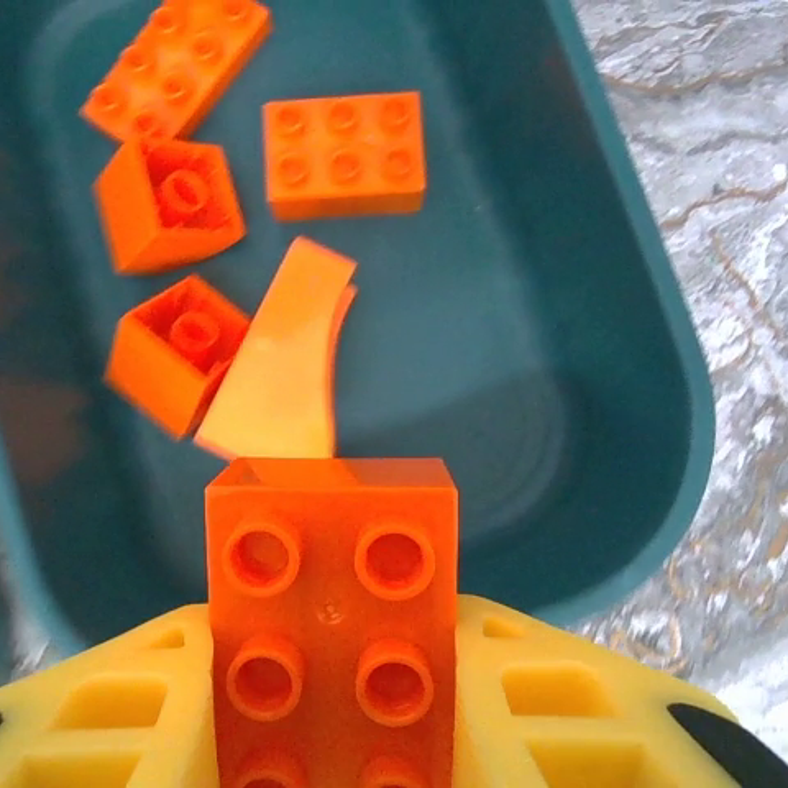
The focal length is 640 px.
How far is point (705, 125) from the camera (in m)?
0.21
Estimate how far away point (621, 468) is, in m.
0.17
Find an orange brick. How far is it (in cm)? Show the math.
Position in the image: (330, 550)
Edges: (210, 623), (453, 623)
Span in pixels = 453 - 210 = 243 px
Physical span ~ 2.9 cm
Depth = focal length * physical span / span in pixels = 640 * 2.9 / 243 = 7.6 cm
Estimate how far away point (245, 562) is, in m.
0.08
